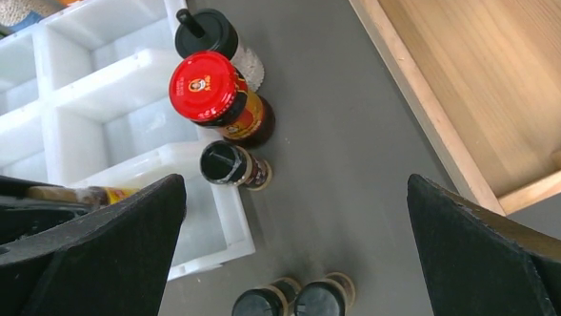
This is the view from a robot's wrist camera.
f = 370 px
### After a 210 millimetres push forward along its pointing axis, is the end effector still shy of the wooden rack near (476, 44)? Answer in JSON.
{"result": true}

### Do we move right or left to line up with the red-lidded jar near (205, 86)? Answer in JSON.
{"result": "left"}

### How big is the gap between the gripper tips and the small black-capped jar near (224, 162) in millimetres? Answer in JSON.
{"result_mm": 204}

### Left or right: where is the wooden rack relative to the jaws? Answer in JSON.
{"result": "right"}

